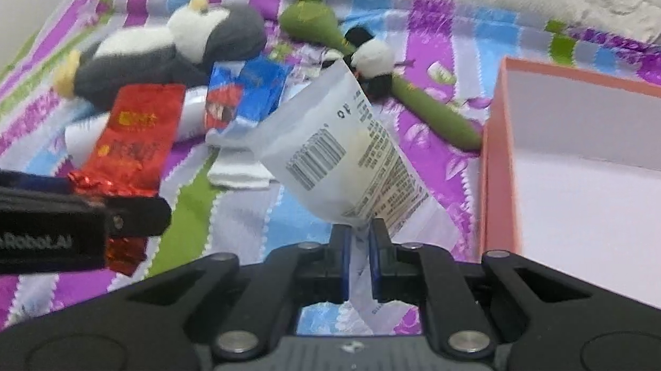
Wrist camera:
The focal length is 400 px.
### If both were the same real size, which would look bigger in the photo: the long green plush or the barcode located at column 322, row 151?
the barcode

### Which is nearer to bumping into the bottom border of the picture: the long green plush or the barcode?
the barcode

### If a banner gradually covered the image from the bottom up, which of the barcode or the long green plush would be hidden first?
the barcode

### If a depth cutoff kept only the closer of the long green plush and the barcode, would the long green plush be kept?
no

